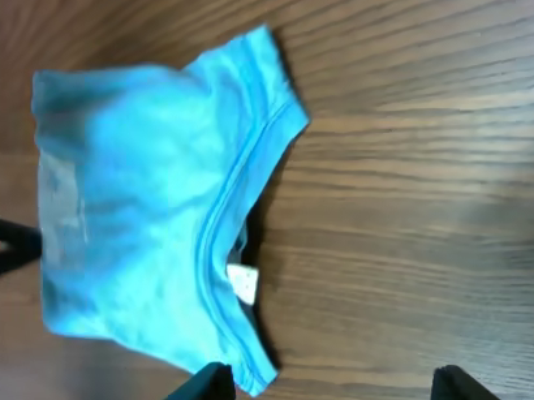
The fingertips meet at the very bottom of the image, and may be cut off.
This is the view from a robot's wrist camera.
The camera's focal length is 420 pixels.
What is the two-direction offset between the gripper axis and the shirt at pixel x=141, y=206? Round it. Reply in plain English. Shift 13 centimeters to the left and 3 centimeters down.
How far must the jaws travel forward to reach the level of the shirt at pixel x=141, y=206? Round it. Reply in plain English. Close to 20 centimeters.
